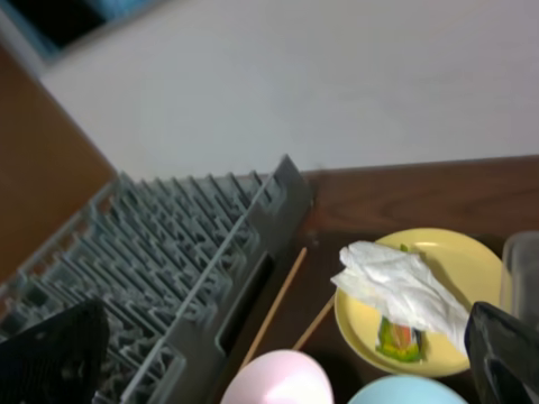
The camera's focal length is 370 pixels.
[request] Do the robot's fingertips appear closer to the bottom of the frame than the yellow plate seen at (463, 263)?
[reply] yes
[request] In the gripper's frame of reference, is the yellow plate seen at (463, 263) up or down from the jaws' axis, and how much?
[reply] down by 0.165 metres
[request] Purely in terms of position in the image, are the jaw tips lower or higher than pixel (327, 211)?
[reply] lower
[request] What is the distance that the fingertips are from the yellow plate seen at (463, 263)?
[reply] ~0.380 metres
